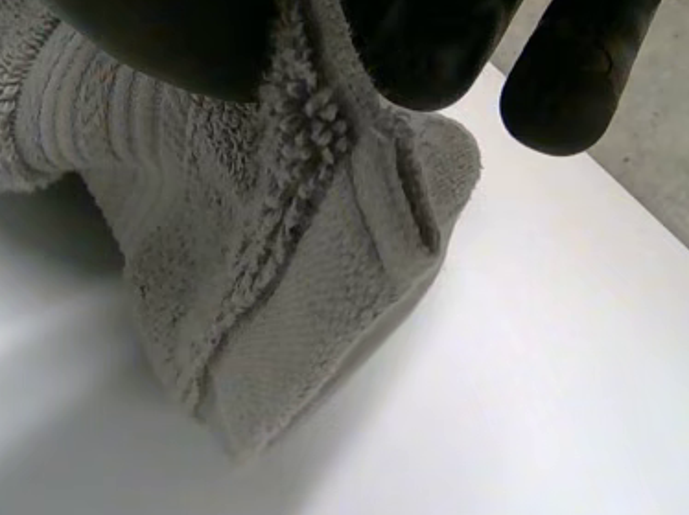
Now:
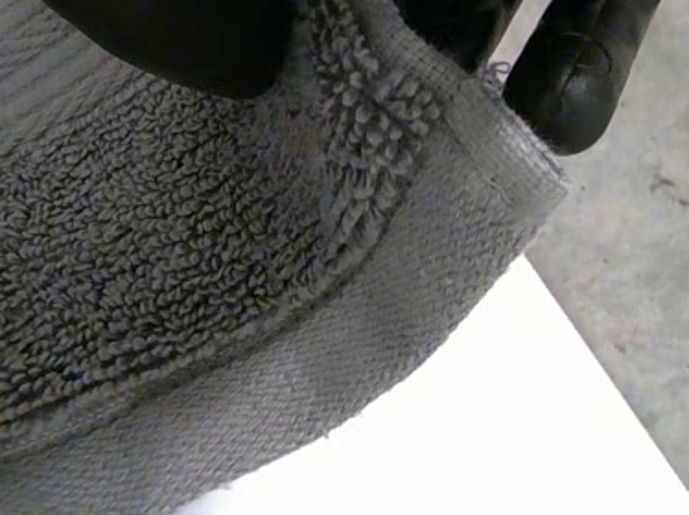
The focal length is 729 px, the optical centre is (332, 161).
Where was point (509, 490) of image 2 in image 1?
[641, 357]
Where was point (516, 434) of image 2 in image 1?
[639, 319]
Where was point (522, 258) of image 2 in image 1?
[614, 183]
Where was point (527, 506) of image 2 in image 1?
[658, 368]
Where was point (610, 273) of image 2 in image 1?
out of view
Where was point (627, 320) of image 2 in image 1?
out of view
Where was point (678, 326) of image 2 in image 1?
out of view
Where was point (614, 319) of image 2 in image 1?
out of view
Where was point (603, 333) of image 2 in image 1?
out of view
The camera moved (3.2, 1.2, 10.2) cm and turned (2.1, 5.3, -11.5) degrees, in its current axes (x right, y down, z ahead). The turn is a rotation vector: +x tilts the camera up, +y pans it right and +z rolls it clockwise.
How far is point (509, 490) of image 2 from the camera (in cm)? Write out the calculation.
In image 1: (641, 357)
Lens distortion: small
With the camera's turn undone = (641, 357) rotated by (-2.1, -5.3, 11.5) degrees = (521, 429)
Parallax in y = 429 - 490 = -61 px
Pixels from centre = 429 - 161 = 268 px
Depth = (focal length * move down - pixels from centre * move ahead) / parallax = (729 * 1.2 - 268 * 10.2) / (-61) = (874.8 - 2733.6) / (-61) = -1858.8 / (-61) = 30.5 cm
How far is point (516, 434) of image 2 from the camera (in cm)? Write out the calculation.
In image 1: (639, 319)
Lens distortion: small
With the camera's turn undone = (639, 319) rotated by (-2.1, -5.3, 11.5) degrees = (526, 392)
Parallax in y = 392 - 434 = -42 px
Pixels from centre = 392 - 161 = 231 px
Depth = (focal length * move down - pixels from centre * move ahead) / parallax = (729 * 1.2 - 231 * 10.2) / (-42) = (874.8 - 2356.2) / (-42) = -1481.4 / (-42) = 35.3 cm
